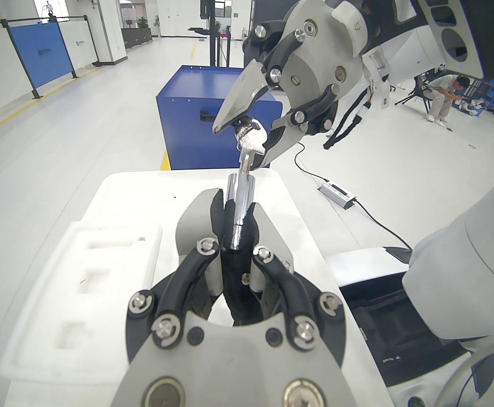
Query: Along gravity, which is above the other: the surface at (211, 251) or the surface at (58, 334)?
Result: surface at (211, 251)
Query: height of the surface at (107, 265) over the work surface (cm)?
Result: 3.3
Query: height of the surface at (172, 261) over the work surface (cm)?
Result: 0.0
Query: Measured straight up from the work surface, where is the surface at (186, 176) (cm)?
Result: 0.0
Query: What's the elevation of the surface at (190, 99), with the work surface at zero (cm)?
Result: 20.9
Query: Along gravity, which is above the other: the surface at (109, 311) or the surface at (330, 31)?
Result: surface at (330, 31)
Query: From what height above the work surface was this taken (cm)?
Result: 38.5
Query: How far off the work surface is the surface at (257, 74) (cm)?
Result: 36.4
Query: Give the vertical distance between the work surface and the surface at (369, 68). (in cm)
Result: 37.0
